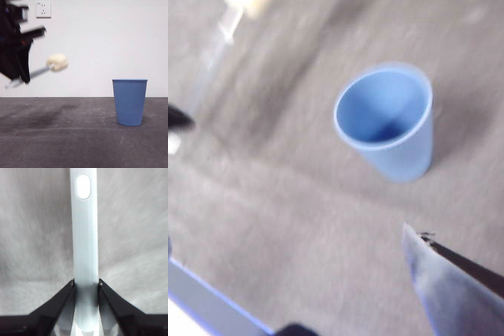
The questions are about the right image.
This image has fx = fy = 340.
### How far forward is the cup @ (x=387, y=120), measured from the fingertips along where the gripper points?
0.232m

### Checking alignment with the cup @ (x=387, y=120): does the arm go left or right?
right

